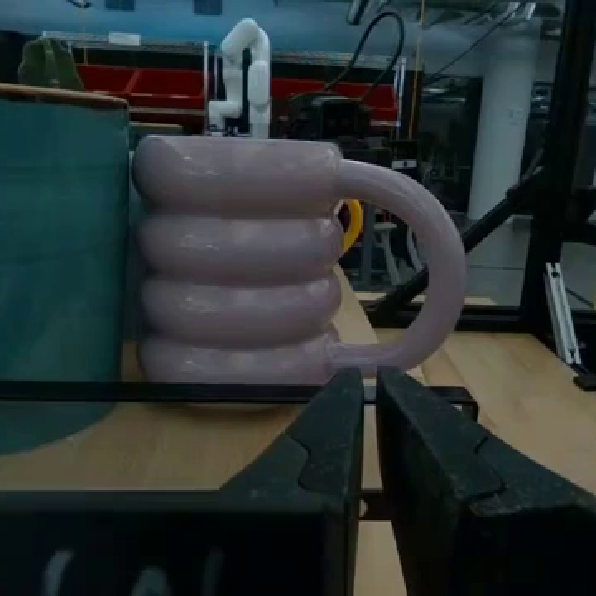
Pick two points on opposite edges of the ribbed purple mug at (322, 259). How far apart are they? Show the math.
Physical size ≈ 12.0 cm
Endpoints: (144, 259), (466, 259)
Size in the image = 466 - 144 = 322 px
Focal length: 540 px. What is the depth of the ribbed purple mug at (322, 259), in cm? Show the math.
Depth = focal length × physical size / size in the image = 540 × 12.0 / 322 = 20.1 cm
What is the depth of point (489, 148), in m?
4.707
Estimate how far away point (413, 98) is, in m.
4.567
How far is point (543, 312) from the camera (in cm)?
76.0
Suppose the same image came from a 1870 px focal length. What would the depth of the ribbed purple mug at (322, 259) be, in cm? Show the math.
Depth = focal length × physical size / size in the image = 1870 × 12.0 / 322 = 69.7 cm
